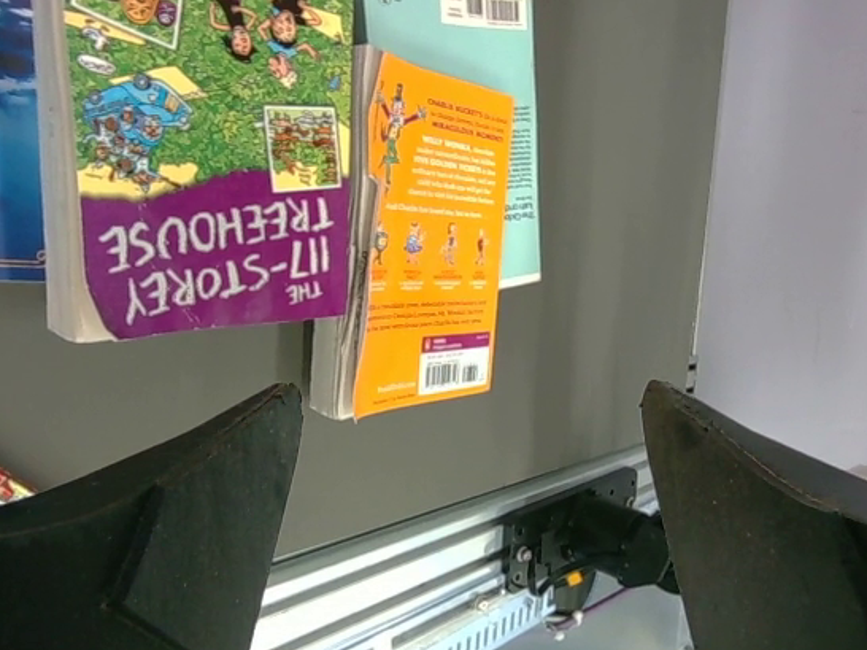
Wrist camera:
**The purple Treehouse book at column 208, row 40 lands on which side, right or left, if the image is flipped side-to-side?**
right

**Starting from the centre of the picture, which direction leads away from the purple Treehouse book, right or left?**
right

